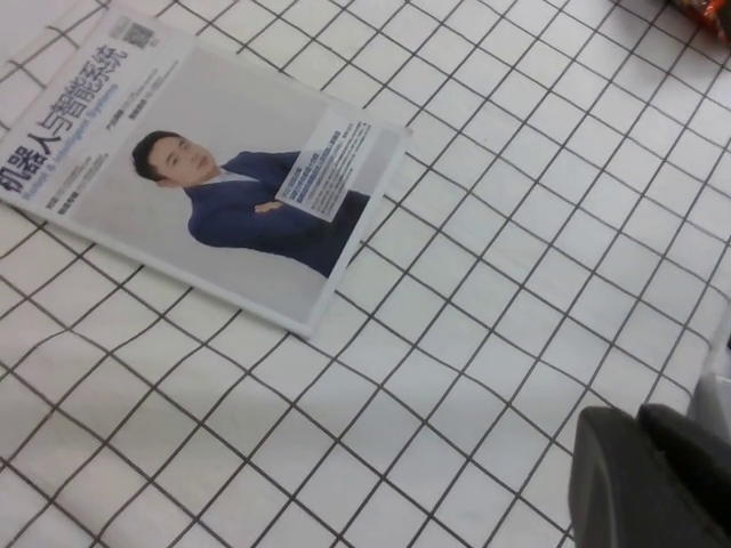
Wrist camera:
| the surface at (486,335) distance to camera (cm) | 52.9 |
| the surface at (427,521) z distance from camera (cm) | 46.5 |
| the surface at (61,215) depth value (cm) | 53.3 |
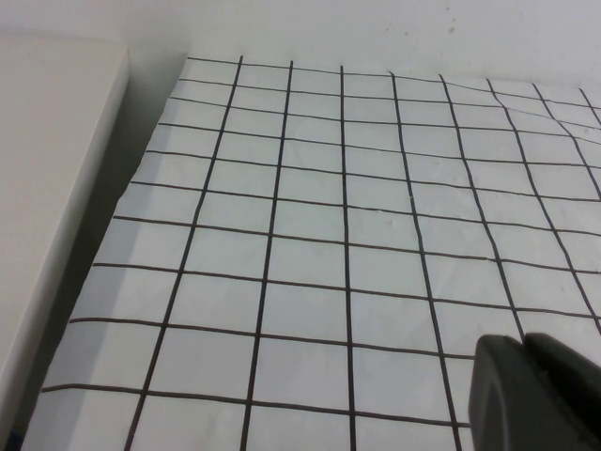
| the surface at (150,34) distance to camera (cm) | 53.8 |
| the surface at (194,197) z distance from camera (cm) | 38.3 |
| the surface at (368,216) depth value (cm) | 38.6 |
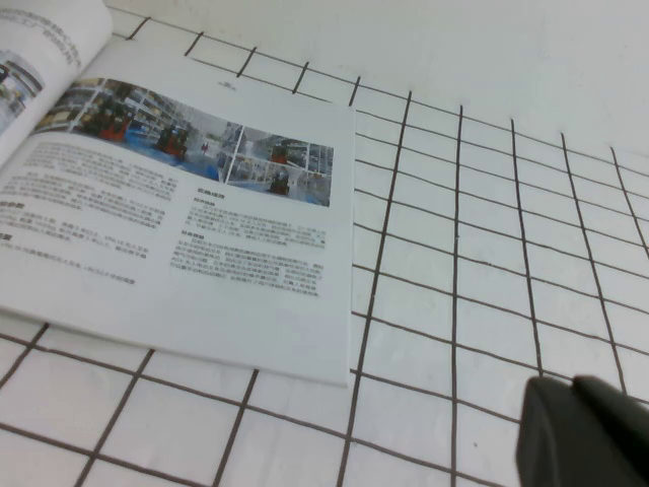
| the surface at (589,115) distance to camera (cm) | 55.0 |
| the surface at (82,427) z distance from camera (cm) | 24.9 |
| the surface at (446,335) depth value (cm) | 33.8 |
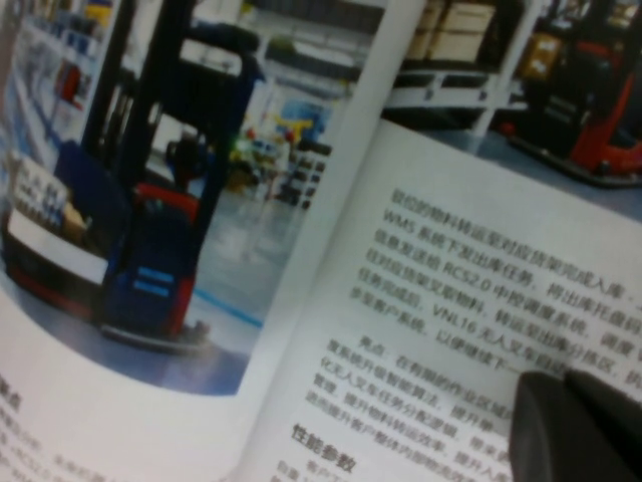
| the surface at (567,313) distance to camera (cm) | 11.2 |
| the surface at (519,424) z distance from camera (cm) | 11.5 |
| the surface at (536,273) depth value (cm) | 11.3 |
